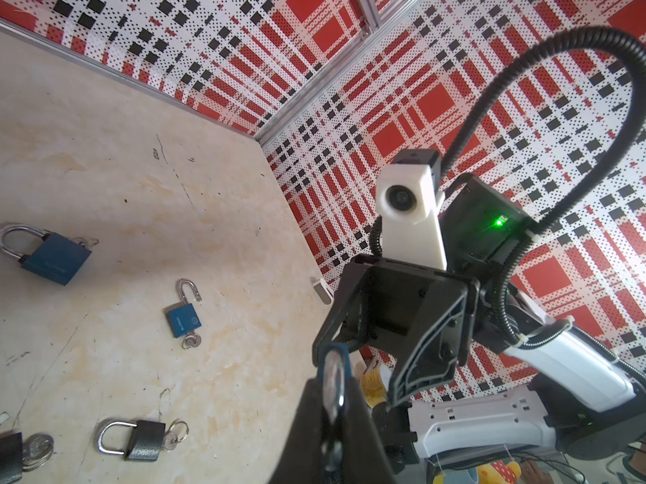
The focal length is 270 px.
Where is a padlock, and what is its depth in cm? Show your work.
Location: (57, 259)
Edge pixels: (30, 271), (48, 231)
Apparent span = √((48 − 30)² + (271 − 231)²) = 44 px
Actual span ≈ 4.3 cm
Depth = focal length × actual span / apparent span = 270 × 4.3 / 44 = 26.4 cm
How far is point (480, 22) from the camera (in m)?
0.66
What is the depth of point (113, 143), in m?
0.43
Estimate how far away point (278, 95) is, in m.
0.81
